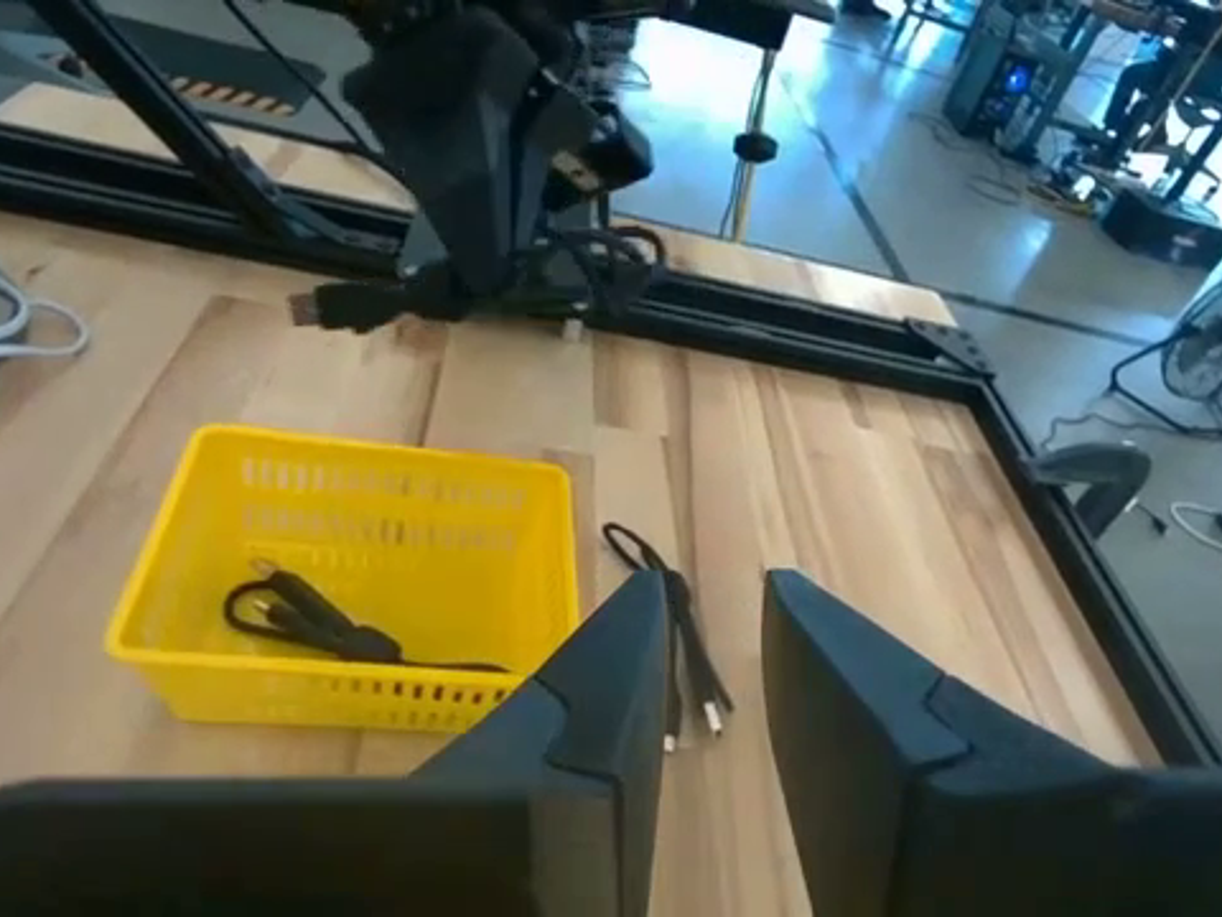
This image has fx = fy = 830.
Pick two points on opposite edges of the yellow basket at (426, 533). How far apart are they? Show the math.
Physical size ≈ 11.3 cm
Edge pixels: (330, 724), (364, 443)
Apparent size = sqrt((364 - 330)^2 + (724 - 443)^2) = 283 px
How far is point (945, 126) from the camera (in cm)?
473.9
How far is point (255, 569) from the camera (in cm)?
34.4
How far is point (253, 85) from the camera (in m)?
2.72
